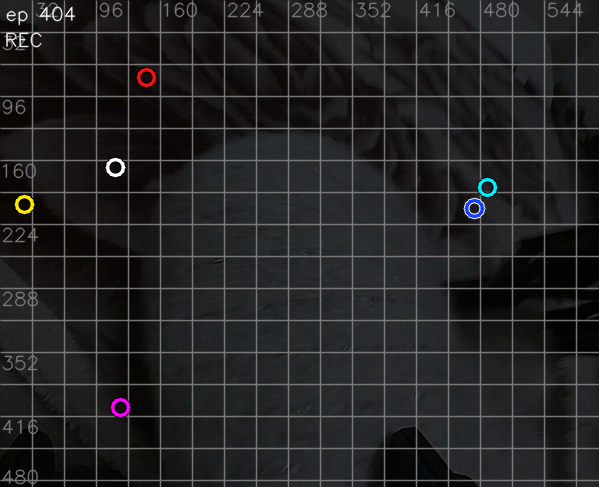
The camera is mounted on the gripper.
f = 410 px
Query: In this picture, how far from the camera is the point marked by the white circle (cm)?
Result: roughly 20.9 cm
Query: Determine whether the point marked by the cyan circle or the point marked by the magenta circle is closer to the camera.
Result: the point marked by the magenta circle
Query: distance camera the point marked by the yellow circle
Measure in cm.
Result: roughly 17.0 cm
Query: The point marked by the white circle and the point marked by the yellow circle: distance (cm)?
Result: roughly 5.5 cm
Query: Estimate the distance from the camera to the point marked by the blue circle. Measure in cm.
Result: roughly 44.6 cm
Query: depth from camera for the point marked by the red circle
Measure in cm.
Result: roughly 25.6 cm
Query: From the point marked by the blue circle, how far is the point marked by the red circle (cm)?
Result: roughly 36.1 cm
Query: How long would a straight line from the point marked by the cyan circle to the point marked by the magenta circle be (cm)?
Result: roughly 49.7 cm
